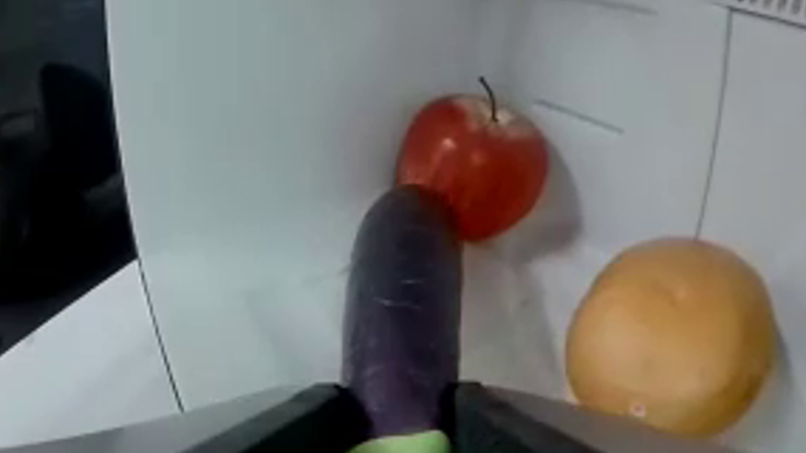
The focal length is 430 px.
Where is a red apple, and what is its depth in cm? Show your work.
Pixel: (473, 159)
Opposite edges: (420, 112), (531, 213)
Span in pixels = √((531 − 420)² + (213 − 112)²) = 150 px
Physical span ≈ 7.7 cm
Depth = focal length × physical span / span in pixels = 430 × 7.7 / 150 = 22.1 cm
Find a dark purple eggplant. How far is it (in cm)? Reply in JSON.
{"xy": [405, 287], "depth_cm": 11.2}
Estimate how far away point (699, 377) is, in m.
0.100
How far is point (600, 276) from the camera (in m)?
0.142
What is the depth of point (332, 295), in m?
0.202
